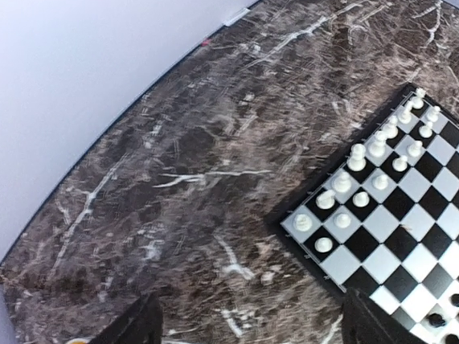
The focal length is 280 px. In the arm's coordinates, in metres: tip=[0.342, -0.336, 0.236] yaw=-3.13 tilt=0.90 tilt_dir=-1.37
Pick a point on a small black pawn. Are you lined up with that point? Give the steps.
Small black pawn: at (453, 342)
Spot straight below the gripper: (297, 295)
Gap right in the picture: about 0.173 m
Gap up in the picture: about -0.082 m
Picture right, in the arm's axes = (cos(yaw), sin(yaw)) = (cos(-3.13), sin(-3.13)) = (-1.000, -0.012)
Picture up, in the arm's axes = (-sin(yaw), cos(yaw)) = (0.012, -1.000)
Move = gap right * picture right + gap up * picture up = 0.173 * (-1.000, -0.012) + (-0.082) * (0.012, -1.000) = (-0.174, 0.080) m
Target = tip + move = (0.342, -0.336) + (-0.174, 0.080) = (0.168, -0.256) m
Distance to move = sqrt((-0.174)^2 + 0.080^2) = 0.192 m
Lined up (within 0.02 m)? 0.192 >= 0.02, so no
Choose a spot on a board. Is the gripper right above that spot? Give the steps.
Board: at (423, 233)
Spot straight below the gripper: (297, 295)
Gap right in the picture: about 0.148 m
Gap up in the picture: about 0.048 m
Picture right, in the arm's axes = (cos(yaw), sin(yaw)) = (cos(-3.13), sin(-3.13)) = (-1.000, -0.012)
Picture up, in the arm's axes = (-sin(yaw), cos(yaw)) = (0.012, -1.000)
Move = gap right * picture right + gap up * picture up = 0.148 * (-1.000, -0.012) + 0.048 * (0.012, -1.000) = (-0.147, -0.050) m
Target = tip + move = (0.342, -0.336) + (-0.147, -0.050) = (0.195, -0.386) m
Distance to move = sqrt((-0.147)^2 + (-0.050)^2) = 0.155 m
Lined up (within 0.02 m)? 0.155 >= 0.02, so no
